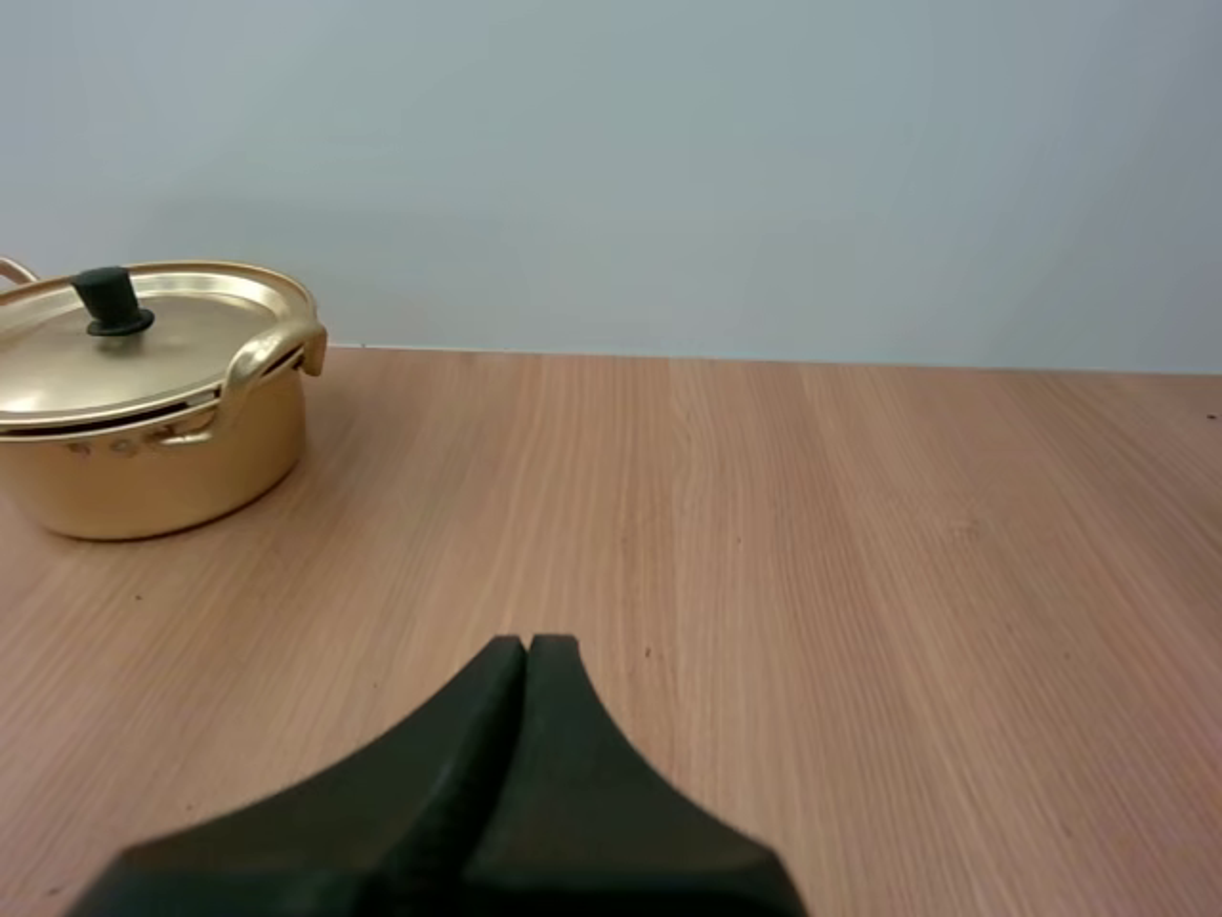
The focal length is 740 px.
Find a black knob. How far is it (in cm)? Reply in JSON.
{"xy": [104, 287], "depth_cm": 32.2}
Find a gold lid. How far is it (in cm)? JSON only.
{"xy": [65, 377], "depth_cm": 30.5}
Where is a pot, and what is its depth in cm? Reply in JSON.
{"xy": [149, 415], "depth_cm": 29.5}
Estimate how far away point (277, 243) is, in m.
0.452
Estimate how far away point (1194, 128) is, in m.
0.394
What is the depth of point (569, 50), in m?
0.386
